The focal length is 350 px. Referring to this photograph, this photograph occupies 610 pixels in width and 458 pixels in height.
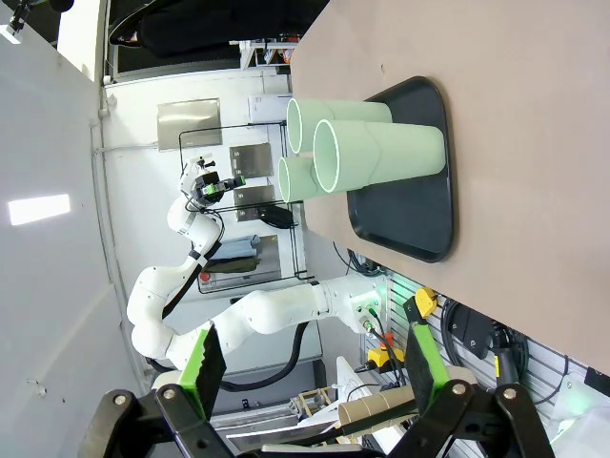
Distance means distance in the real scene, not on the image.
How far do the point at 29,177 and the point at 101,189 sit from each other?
1541mm

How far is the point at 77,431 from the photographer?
6.815 ft

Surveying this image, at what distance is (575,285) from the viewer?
0.256 metres

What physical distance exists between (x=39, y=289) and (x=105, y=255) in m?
1.567

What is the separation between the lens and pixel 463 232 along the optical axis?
41.4cm

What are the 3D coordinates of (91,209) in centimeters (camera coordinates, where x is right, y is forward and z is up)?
(-242.4, 332.6, 32.2)

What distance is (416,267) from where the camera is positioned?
0.535 meters

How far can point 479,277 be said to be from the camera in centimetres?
39.4

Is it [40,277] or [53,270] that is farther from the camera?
[53,270]

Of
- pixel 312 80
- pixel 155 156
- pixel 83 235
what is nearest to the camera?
pixel 312 80

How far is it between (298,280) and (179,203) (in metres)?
3.572

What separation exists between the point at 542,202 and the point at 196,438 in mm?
345

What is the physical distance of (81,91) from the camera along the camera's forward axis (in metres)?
3.033

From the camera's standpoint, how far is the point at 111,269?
367.2cm

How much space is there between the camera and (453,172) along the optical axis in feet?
1.369

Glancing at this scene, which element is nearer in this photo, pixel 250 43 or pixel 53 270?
pixel 53 270

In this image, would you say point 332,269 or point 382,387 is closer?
point 382,387

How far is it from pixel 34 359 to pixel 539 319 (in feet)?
9.105

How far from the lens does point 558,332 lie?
27.7 centimetres

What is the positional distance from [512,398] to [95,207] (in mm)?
4216

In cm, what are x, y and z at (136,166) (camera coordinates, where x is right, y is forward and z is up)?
(-214.0, 386.7, 89.0)

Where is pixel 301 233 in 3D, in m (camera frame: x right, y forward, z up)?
(-0.101, 4.510, 0.066)

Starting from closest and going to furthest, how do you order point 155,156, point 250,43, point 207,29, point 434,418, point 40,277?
point 434,418, point 207,29, point 40,277, point 250,43, point 155,156
